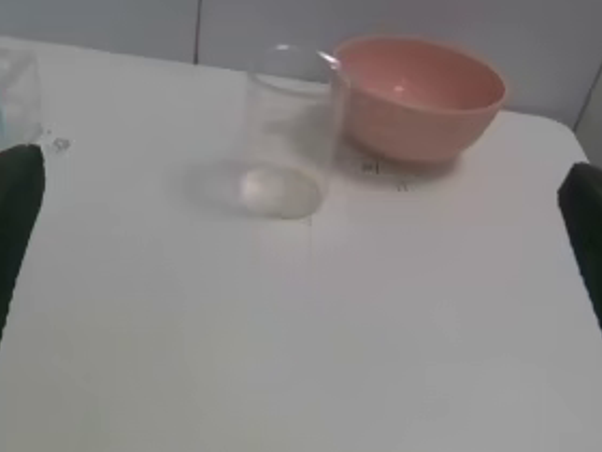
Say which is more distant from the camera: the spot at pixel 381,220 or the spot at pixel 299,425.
The spot at pixel 381,220
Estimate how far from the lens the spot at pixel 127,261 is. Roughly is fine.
46 cm
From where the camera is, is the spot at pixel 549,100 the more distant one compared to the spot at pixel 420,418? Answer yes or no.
Yes
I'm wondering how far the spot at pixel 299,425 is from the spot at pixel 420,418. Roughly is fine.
7 cm
